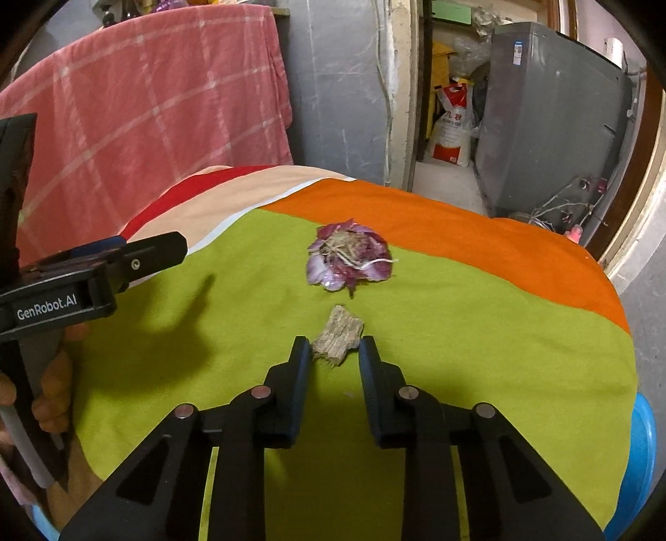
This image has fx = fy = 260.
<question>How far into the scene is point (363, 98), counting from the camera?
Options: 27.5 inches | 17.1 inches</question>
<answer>17.1 inches</answer>
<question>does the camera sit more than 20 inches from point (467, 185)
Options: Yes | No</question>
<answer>Yes</answer>
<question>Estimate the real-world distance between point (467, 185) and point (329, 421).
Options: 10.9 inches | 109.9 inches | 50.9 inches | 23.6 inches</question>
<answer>50.9 inches</answer>
